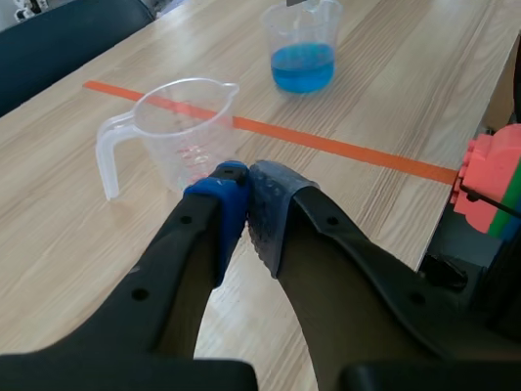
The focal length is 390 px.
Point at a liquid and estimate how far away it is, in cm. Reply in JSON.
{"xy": [302, 66], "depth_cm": 44.1}
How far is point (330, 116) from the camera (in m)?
0.432
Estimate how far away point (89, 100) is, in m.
0.578
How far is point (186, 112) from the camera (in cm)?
38.4
